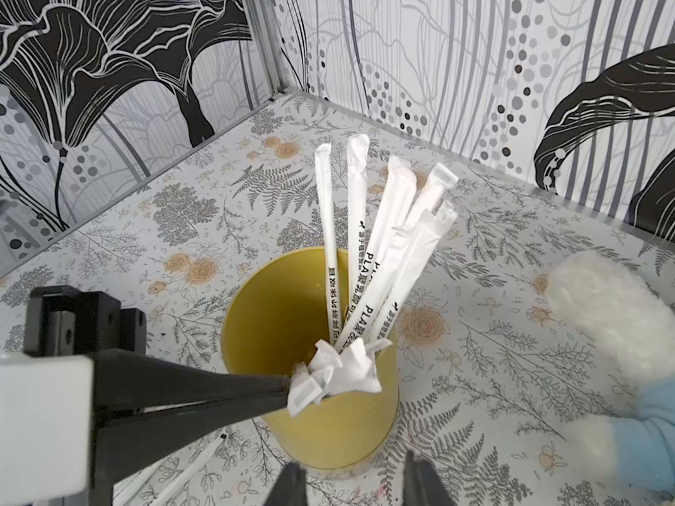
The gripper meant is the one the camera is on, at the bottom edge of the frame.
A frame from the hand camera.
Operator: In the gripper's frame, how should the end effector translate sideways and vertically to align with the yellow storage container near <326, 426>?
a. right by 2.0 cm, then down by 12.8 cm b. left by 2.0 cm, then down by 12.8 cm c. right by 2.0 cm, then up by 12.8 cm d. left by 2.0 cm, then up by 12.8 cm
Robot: b
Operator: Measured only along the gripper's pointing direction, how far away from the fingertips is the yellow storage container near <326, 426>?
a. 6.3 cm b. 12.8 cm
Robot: b
